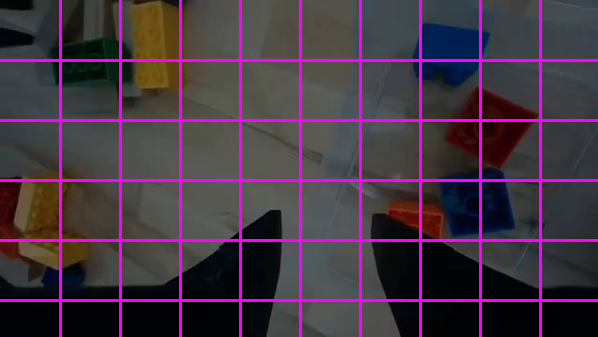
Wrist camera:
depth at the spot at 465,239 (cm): 19.7
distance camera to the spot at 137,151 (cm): 28.6
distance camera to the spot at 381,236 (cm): 9.6
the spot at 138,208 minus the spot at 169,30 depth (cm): 6.6
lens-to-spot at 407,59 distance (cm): 19.1
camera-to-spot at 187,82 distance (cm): 25.3
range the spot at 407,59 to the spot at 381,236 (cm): 13.8
